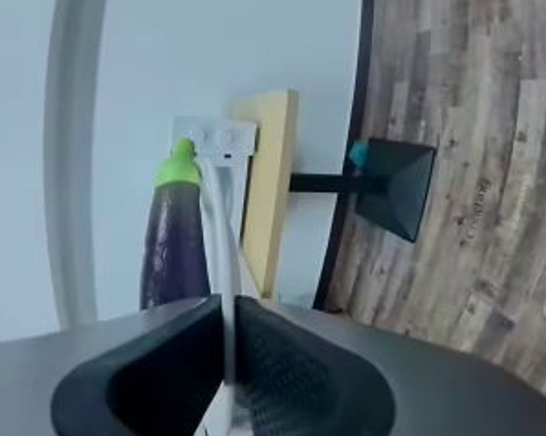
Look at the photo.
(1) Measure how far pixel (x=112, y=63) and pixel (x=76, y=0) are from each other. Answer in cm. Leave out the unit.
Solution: 33
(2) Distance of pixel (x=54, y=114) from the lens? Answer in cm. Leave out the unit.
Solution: 84
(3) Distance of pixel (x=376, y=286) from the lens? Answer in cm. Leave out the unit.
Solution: 137
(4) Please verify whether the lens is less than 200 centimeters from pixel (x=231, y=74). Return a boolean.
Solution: true
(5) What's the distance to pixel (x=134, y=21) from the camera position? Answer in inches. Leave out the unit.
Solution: 34
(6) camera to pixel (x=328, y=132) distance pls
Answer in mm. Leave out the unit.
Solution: 1389
